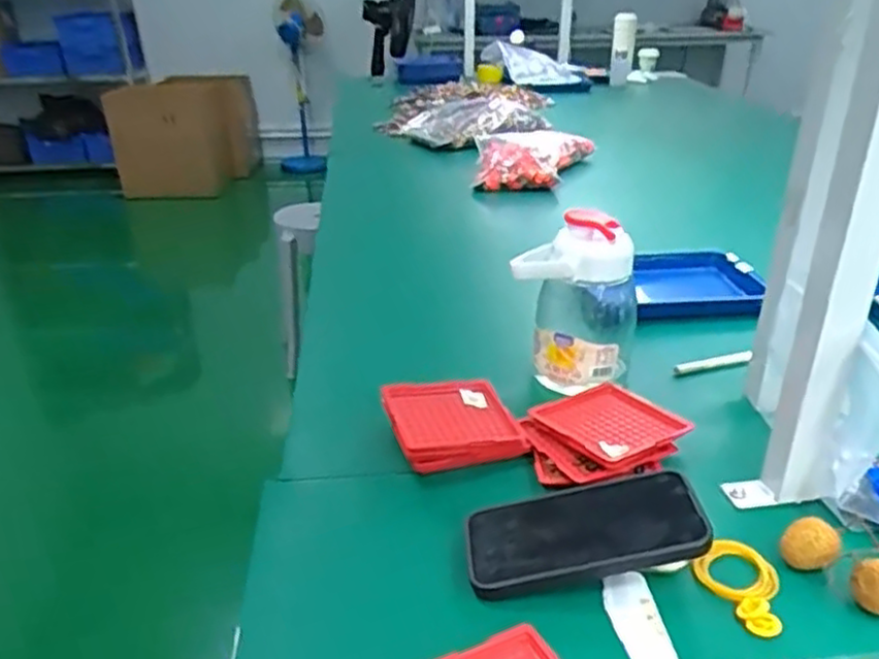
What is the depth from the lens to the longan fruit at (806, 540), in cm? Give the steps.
Edges: (778, 543), (842, 544)
True size parallel to the image plane ~ 4.3 cm
Size in pixels = sqrt((842 - 778)**2 + (544 - 543)**2) = 64 px
Focal length ~ 750 px
Distance = focal length * true size / size in pixels = 750 * 4.3 / 64 = 50.4 cm
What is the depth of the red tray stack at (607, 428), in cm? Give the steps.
Edges: (535, 464), (692, 424)
True size parallel to the image plane ~ 13.5 cm
Size in pixels = sqrt((692 - 535)**2 + (464 - 424)**2) = 162 px
Distance = focal length * true size / size in pixels = 750 * 13.5 / 162 = 62.5 cm
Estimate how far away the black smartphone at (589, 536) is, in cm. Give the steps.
Edges: (467, 560), (703, 510)
True size parallel to the image plane ~ 16.5 cm
Size in pixels = sqrt((703 - 467)**2 + (560 - 510)**2) = 241 px
Distance = focal length * true size / size in pixels = 750 * 16.5 / 241 = 51.3 cm
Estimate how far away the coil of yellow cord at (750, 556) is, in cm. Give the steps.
Edges: (692, 571), (776, 571)
True size parallel to the image plane ~ 5.7 cm
Size in pixels = 776 - 692 = 84 px
Distance = focal length * true size / size in pixels = 750 * 5.7 / 84 = 50.9 cm
